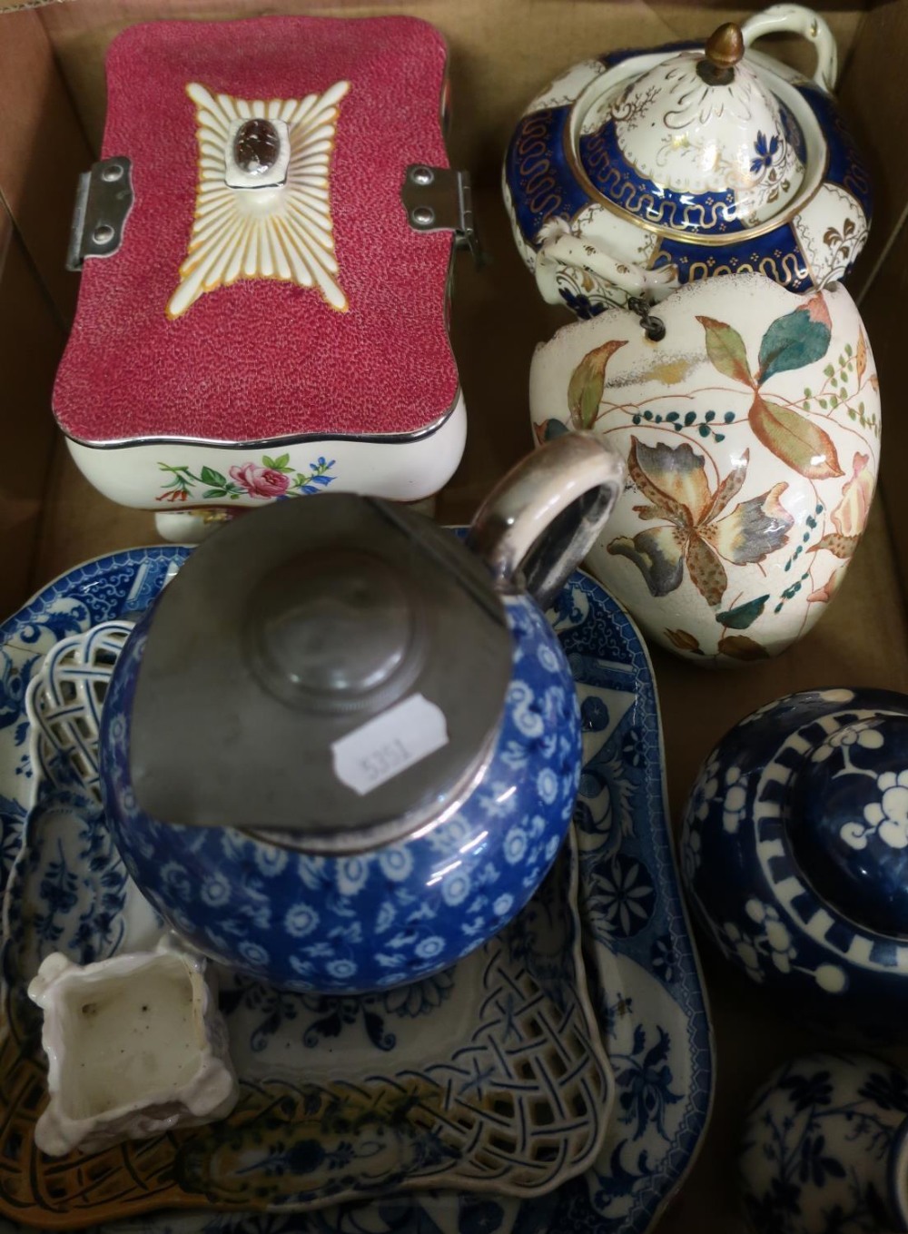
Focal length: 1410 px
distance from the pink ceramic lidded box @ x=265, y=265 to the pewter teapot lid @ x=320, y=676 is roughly 9.4 in
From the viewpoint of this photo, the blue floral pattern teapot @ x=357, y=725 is 14.8 in away.
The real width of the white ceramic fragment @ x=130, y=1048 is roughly 3.3 in.
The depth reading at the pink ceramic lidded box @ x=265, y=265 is 21.8 in.
